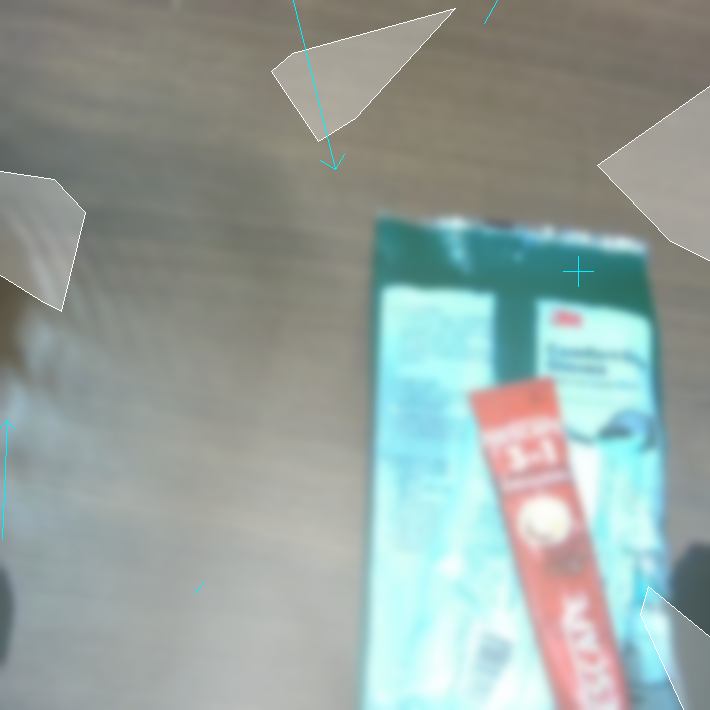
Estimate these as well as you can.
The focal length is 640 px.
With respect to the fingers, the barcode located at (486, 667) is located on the right.
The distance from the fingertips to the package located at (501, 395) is 0.156 metres.
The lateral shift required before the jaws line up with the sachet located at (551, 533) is 0.071 metres to the right.
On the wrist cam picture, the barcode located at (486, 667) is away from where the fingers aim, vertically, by 0.121 metres down.
